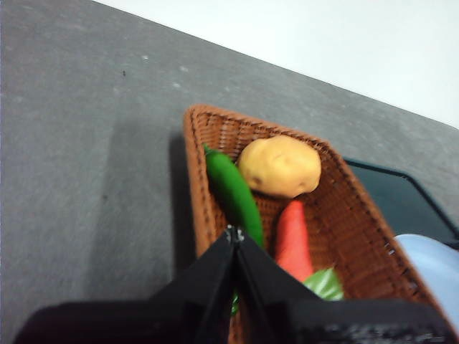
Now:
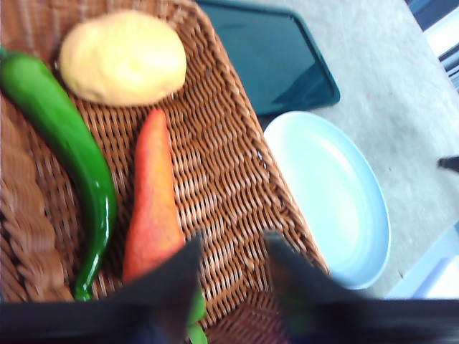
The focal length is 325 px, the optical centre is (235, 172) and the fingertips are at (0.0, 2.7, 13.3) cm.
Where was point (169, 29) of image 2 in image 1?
[310, 149]
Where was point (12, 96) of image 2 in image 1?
[209, 172]
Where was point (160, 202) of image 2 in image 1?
[297, 250]
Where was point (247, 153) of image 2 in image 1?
[373, 240]
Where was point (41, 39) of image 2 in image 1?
[226, 151]
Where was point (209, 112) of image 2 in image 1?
[337, 211]
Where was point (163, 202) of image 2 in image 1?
[300, 251]
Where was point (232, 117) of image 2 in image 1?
[357, 213]
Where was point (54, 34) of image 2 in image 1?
[234, 150]
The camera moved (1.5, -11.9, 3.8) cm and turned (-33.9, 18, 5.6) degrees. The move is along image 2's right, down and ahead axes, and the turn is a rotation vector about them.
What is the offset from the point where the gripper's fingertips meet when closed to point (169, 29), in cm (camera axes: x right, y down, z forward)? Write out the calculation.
In image 1: (310, 149)
Lens distortion: small
With the camera's turn undone = (310, 149) rotated by (33.9, -18, -5.6) degrees = (195, -83)
Parallax in y = -83 − 29 = -112 px
Pixels from centre = -83 − 172 = -255 px
Depth = (focal length × move down − pixels from centre × move ahead) ÷ parallax = (325 × (-11.9) − (-255) × 3.8) ÷ (-112) = (-3867.5 − (-969)) ÷ (-112) = -2898.5 ÷ (-112) = 25.9 cm
Right of the camera = (x − centre x) × depth ÷ focal length = (169 − 235) × 25.9 ÷ 325 = -5.3 cm
Down from the camera = (y − centre y) × depth ÷ focal length = (29 − 172) × 25.9 ÷ 325 = -11.4 cm
From the fingertips = (right, down, depth) − fingertips = (-5.3, -11.4, 25.9) − (0.0, 2.7, 13.3) = (-5.3, -14.1, 12.6) cm
Would closing now pinch that exact spot? no
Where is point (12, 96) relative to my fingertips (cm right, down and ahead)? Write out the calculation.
In image 1: (209, 172)
Lens distortion: small
With the camera's turn undone = (209, 172) rotated by (33.9, -18, -5.6) degrees = (67, -49)
Parallax in y = -49 − 96 = -145 px
Pixels from centre = -49 − 172 = -221 px
Depth = (focal length × move down − pixels from centre × move ahead) ÷ parallax = (325 × (-11.9) − (-221) × 3.8) ÷ (-145) = (-3867.5 − (-839.8)) ÷ (-145) = -3027.7 ÷ (-145) = 20.9 cm
Right of the camera = (x − centre x) × depth ÷ focal length = (12 − 235) × 20.9 ÷ 325 = -14.3 cm
Down from the camera = (y − centre y) × depth ÷ focal length = (96 − 172) × 20.9 ÷ 325 = -4.9 cm
From the fingertips = (right, down, depth) − fingertips = (-14.3, -4.9, 20.9) − (0.0, 2.7, 13.3) = (-14.3, -7.6, 7.6) cm
Would closing now pinch that exact spot? no
